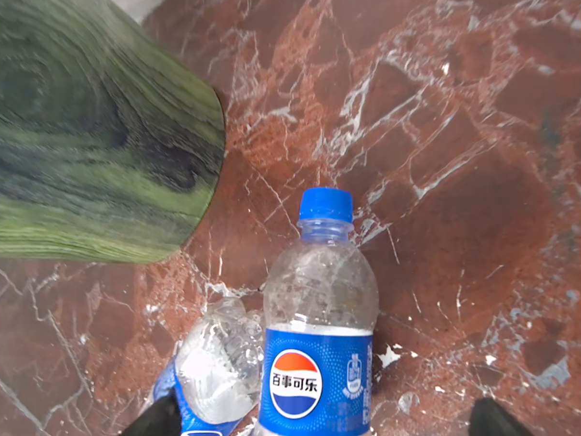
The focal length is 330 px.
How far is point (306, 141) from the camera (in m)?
0.245
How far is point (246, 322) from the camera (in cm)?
20.9
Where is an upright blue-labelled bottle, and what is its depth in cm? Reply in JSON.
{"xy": [316, 360], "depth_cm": 14.6}
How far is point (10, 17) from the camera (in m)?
0.156
